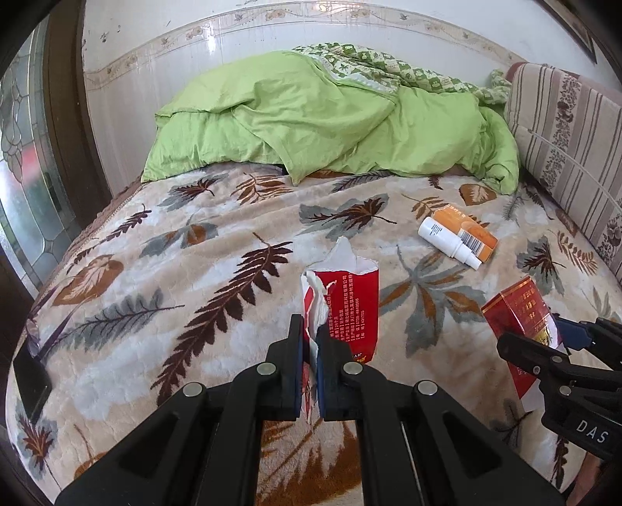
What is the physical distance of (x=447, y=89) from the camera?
1.680 feet

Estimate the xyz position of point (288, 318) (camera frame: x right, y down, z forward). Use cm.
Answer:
(-1.9, 5.4, 21.6)

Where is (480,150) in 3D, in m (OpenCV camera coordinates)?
(0.493, -0.315, 0.509)

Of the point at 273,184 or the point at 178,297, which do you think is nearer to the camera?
the point at 178,297

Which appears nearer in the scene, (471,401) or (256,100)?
(471,401)

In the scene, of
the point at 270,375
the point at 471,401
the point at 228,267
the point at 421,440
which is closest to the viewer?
the point at 421,440

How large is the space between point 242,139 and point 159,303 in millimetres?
385

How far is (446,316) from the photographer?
0.21 m

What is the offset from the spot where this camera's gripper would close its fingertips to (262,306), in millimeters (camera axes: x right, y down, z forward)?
(-45, 11, 94)

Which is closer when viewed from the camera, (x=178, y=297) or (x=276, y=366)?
(x=276, y=366)

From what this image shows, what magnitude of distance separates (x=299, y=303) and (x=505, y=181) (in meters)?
0.57

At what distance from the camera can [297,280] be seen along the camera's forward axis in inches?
9.77

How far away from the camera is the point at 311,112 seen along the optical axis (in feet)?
1.42

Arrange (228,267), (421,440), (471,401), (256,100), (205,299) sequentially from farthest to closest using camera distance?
1. (256,100)
2. (228,267)
3. (205,299)
4. (471,401)
5. (421,440)

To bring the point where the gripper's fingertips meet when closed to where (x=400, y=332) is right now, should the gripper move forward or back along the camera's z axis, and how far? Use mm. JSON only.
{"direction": "forward", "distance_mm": 69}

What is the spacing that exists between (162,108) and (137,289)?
66.4 centimetres

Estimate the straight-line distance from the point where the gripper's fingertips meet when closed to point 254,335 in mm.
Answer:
92

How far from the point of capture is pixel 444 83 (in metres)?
0.50

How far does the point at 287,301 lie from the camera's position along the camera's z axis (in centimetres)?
23.0

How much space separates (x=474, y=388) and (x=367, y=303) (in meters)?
0.13

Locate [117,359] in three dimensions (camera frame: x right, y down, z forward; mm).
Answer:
(-191, 99, 165)

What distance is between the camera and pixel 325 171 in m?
0.50

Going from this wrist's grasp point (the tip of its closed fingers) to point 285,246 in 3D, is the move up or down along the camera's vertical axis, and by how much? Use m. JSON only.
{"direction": "up", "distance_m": 0.050}

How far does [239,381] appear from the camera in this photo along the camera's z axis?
71 millimetres

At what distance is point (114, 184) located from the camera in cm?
75.6

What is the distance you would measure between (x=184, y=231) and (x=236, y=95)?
13.05 inches

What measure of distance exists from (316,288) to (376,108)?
0.53 meters
